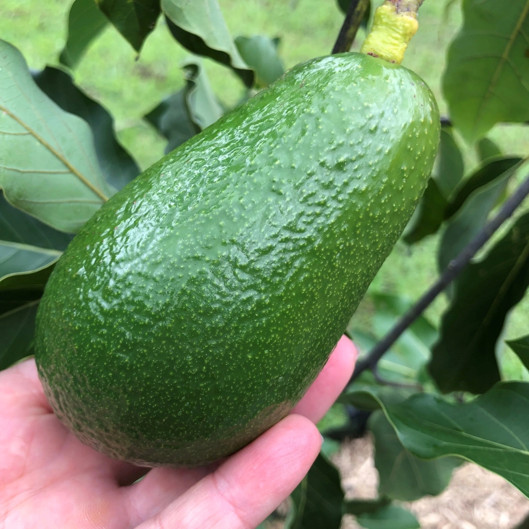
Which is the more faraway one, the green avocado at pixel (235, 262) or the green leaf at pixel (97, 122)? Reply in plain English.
Depth comparison of the green avocado at pixel (235, 262) and the green leaf at pixel (97, 122): the farther is the green leaf.
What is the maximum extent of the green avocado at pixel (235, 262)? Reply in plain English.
The object referred to as the green avocado at pixel (235, 262) is roughly 15.5 cm long.
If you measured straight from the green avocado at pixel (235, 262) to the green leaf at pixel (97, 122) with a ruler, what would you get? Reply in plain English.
The Euclidean distance from the green avocado at pixel (235, 262) to the green leaf at pixel (97, 122) measures 10.5 cm.
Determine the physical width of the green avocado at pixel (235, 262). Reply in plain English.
The real-world width of the green avocado at pixel (235, 262) is close to 8.1 cm.
